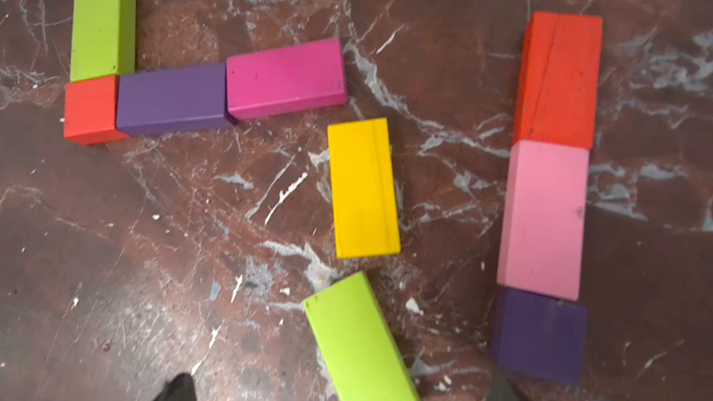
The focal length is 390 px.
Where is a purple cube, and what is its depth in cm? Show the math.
Location: (174, 100)
Edges: (117, 107), (226, 95)
Span in pixels = √((226 − 117)² + (107 − 95)²) = 110 px
Real span ≈ 6.0 cm
Distance from the camera = focal length × real span ÷ span in pixels = 390 × 6.0 ÷ 110 = 21.3 cm
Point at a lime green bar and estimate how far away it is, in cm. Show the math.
Location: (368, 371)
Edges: (329, 373), (395, 346)
Span in pixels = √((395 − 329)² + (373 − 346)²) = 71 px
Real span ≈ 3.0 cm
Distance from the camera = focal length × real span ÷ span in pixels = 390 × 3.0 ÷ 71 = 16.5 cm
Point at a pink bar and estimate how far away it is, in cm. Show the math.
Location: (291, 78)
Edges: (227, 89), (343, 70)
Span in pixels = √((343 − 227)² + (89 − 70)²) = 118 px
Real span ≈ 6.0 cm
Distance from the camera = focal length × real span ÷ span in pixels = 390 × 6.0 ÷ 118 = 19.8 cm
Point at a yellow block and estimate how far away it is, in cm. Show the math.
Location: (364, 197)
Edges: (356, 122), (369, 256)
Span in pixels = √((369 − 356)² + (256 − 122)²) = 135 px
Real span ≈ 5.9 cm
Distance from the camera = focal length × real span ÷ span in pixels = 390 × 5.9 ÷ 135 = 17.0 cm
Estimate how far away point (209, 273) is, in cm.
19.6
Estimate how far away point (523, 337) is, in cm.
15.7
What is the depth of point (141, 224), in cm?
20.7
